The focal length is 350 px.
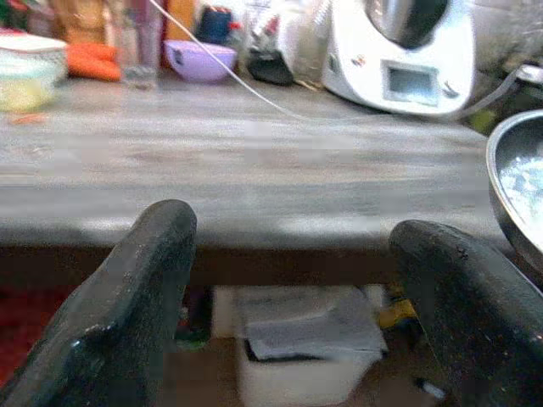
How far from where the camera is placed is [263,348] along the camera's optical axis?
710mm

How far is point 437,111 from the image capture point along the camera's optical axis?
0.656 m

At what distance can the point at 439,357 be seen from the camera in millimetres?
80

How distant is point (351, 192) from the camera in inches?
13.15

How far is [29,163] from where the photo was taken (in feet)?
0.980

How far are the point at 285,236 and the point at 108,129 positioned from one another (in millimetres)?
263

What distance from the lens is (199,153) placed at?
370 mm

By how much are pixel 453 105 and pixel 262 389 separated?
738 millimetres

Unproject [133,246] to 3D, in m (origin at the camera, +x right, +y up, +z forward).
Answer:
(-0.030, -0.009, 0.073)

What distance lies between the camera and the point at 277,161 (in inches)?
14.86

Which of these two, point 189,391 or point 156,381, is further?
point 189,391

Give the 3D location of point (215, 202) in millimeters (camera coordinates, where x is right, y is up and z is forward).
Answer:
(-50, 1, 284)

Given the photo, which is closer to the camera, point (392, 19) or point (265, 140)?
point (265, 140)

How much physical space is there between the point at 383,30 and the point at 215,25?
34.8cm

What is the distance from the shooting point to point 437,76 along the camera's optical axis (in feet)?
2.193

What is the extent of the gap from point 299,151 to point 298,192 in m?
0.110

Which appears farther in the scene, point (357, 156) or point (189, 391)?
point (189, 391)

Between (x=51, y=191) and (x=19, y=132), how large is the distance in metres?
0.140

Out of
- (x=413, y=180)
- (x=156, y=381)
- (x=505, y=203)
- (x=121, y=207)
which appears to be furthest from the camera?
(x=413, y=180)

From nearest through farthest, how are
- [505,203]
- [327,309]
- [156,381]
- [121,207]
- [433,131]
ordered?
[156,381] → [505,203] → [121,207] → [433,131] → [327,309]

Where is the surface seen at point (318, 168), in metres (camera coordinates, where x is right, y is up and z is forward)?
(0.046, 0.038, 0.377)

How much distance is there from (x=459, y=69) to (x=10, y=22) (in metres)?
0.829

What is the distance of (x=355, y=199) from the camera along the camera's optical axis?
1.058 feet
